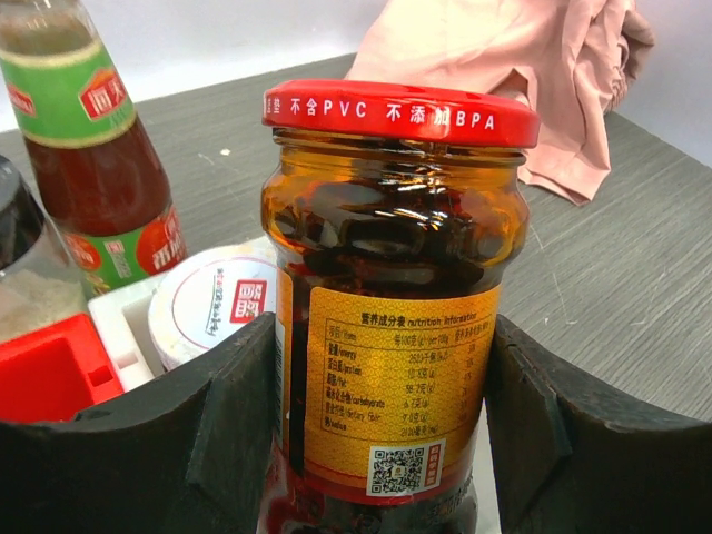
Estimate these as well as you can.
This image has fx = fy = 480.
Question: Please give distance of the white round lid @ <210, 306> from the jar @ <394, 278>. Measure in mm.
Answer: ~103 mm.

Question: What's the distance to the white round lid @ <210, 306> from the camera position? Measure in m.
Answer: ~0.177 m.

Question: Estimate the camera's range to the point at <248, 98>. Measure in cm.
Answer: ~46.2 cm.

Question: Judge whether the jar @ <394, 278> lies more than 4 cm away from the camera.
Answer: Yes.

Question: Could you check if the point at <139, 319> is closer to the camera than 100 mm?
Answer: No.

